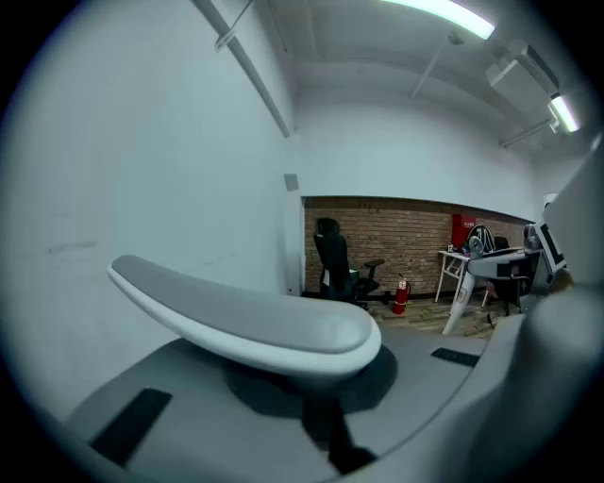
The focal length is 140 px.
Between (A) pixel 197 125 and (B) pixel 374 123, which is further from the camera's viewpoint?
(B) pixel 374 123

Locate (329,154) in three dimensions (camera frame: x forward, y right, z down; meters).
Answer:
(1.543, 0.314, -1.031)

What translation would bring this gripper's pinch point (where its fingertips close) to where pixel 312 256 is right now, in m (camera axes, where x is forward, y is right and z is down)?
(1.834, 0.119, 0.169)

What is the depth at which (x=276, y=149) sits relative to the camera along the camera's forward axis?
1.273m

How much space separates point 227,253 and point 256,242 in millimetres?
315

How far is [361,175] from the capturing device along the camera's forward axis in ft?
5.016

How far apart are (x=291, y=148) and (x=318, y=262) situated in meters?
1.500

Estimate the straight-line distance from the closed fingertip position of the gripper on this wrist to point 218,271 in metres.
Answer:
0.683

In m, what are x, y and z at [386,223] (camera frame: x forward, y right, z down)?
(1.701, 1.081, -0.221)

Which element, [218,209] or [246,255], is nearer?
[218,209]

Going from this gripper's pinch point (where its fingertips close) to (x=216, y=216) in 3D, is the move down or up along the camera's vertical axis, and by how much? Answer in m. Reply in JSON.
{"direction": "up", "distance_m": 0.166}

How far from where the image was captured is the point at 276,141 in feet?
4.021

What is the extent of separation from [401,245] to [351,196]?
951 millimetres

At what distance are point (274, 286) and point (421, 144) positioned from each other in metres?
2.488

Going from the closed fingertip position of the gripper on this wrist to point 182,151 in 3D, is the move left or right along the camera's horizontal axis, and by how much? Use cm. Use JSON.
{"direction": "left", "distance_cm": 45.9}

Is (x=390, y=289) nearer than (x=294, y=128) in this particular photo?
No

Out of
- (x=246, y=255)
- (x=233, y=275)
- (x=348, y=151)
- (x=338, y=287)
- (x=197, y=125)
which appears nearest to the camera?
(x=197, y=125)

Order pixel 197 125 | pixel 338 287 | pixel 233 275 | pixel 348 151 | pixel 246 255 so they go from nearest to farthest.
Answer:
pixel 197 125 < pixel 233 275 < pixel 246 255 < pixel 338 287 < pixel 348 151

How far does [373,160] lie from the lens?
1476mm

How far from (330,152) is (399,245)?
1495 millimetres

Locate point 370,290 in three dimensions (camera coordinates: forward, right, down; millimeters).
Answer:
(1313, 671, 506)

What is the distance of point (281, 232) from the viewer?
156.1 centimetres

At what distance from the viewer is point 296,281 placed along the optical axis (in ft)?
5.916

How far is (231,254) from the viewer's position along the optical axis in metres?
0.739

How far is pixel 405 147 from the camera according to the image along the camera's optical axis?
4.505 ft

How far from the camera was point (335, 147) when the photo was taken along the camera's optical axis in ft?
4.984

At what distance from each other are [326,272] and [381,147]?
5.326ft
